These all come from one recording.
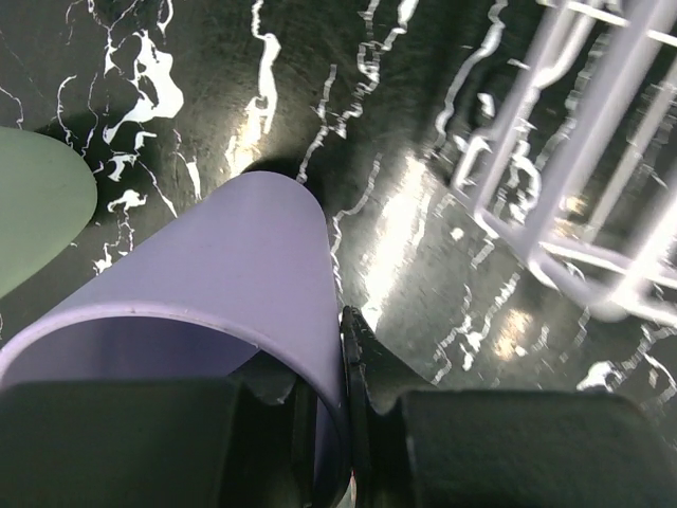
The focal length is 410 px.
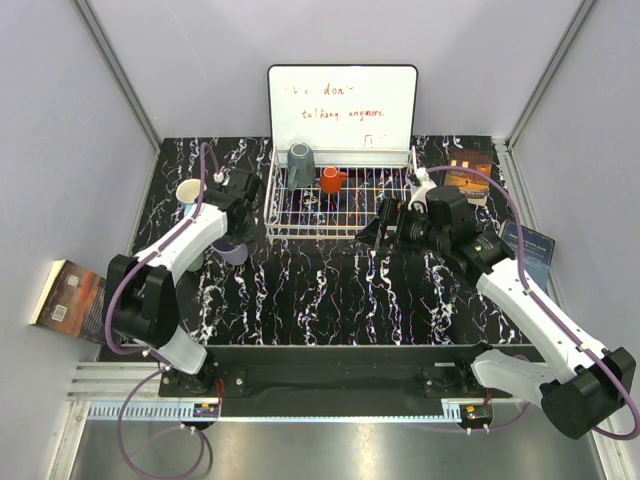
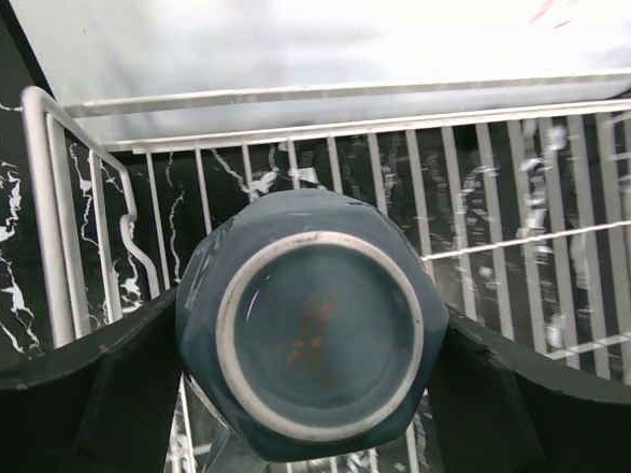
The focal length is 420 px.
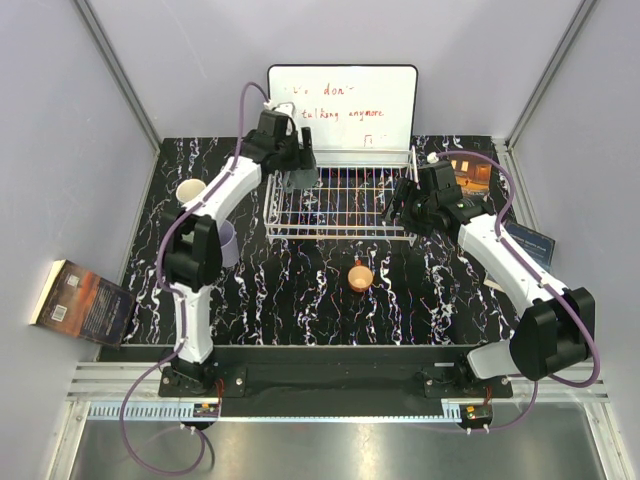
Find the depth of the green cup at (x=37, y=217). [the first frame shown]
168 mm

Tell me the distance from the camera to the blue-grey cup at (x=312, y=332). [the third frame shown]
92 mm

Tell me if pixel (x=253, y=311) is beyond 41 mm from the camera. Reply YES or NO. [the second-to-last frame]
YES

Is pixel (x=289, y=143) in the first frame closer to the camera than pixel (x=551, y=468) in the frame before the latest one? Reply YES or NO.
NO

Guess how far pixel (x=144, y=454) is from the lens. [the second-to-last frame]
103 mm

